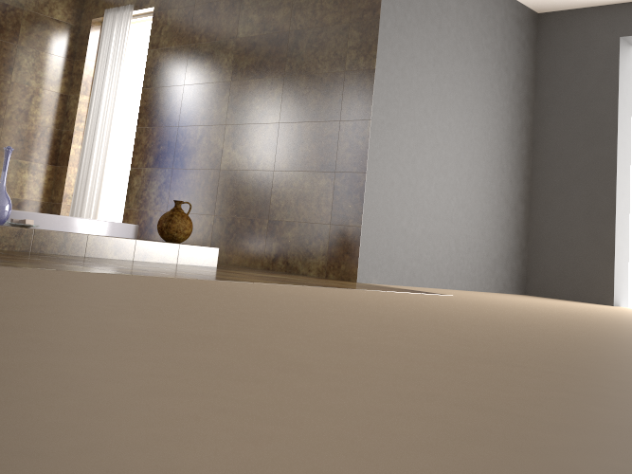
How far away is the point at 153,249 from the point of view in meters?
4.98

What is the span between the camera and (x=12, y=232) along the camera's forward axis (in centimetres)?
428

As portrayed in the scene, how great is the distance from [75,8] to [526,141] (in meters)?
4.58

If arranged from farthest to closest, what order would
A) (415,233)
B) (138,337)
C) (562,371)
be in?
(415,233), (562,371), (138,337)

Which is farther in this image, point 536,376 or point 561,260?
point 561,260

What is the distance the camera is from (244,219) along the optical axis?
6206 mm

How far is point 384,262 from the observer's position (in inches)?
224

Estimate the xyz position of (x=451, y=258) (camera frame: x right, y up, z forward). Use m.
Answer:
(1.01, -0.14, 6.33)

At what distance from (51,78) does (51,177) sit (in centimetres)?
97

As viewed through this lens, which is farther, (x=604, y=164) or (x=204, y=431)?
(x=604, y=164)

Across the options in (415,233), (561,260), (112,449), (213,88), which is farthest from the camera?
(561,260)

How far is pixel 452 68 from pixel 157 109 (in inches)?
101

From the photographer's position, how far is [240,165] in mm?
6294

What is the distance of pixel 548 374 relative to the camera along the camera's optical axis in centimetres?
149

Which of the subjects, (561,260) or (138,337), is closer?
(138,337)

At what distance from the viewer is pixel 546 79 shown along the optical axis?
23.6ft

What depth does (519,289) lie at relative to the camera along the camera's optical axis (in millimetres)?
7158

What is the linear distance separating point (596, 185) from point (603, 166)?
0.54 feet

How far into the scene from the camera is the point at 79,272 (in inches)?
119

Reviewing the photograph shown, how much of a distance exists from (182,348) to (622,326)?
271cm

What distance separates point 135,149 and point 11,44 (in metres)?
1.68

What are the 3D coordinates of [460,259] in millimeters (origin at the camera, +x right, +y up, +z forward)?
(1094, -153, 6426)

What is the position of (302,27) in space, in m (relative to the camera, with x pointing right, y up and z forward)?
(-0.10, 1.56, 5.98)
